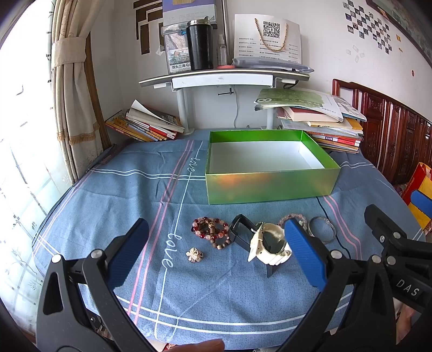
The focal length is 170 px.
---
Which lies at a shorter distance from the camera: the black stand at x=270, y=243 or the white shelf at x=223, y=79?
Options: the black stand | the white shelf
the black stand
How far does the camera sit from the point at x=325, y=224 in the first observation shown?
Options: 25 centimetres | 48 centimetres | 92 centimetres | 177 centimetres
25 centimetres
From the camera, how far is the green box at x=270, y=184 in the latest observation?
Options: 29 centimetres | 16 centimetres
29 centimetres
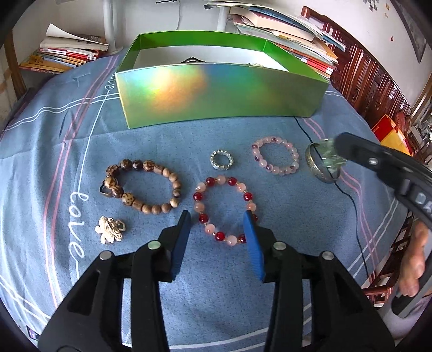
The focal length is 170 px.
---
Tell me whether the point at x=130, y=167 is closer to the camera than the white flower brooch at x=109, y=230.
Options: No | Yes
No
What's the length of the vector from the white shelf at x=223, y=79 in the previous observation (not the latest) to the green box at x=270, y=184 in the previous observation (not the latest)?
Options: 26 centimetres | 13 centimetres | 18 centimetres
26 centimetres
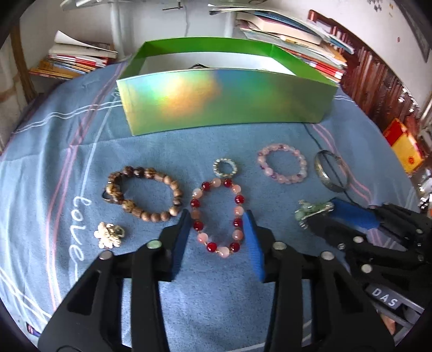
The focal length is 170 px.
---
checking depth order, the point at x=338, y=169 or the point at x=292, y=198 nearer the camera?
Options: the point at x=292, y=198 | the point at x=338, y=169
the point at x=292, y=198
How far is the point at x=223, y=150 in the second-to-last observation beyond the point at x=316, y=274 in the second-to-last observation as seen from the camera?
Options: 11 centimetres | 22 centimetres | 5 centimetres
11 centimetres
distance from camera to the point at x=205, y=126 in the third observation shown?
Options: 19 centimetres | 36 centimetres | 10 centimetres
19 centimetres
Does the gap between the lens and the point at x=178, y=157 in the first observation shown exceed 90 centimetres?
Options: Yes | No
No
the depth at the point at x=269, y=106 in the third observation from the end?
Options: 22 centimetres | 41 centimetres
41 centimetres
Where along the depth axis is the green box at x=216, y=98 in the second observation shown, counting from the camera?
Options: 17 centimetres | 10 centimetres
17 centimetres
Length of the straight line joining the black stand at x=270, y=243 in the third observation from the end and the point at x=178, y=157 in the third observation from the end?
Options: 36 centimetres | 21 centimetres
36 centimetres
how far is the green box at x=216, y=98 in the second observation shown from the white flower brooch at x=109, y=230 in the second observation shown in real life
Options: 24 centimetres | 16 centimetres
16 centimetres
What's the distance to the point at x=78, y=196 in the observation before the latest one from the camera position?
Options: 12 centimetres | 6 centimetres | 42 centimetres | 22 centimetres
12 centimetres
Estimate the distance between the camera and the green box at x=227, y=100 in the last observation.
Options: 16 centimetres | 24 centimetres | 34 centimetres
16 centimetres
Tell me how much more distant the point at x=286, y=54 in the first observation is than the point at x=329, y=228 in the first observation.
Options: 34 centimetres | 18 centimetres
18 centimetres
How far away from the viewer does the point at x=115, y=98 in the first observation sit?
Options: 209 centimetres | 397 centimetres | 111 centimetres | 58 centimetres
58 centimetres
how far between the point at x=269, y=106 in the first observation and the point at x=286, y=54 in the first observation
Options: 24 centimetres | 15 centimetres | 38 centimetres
24 centimetres
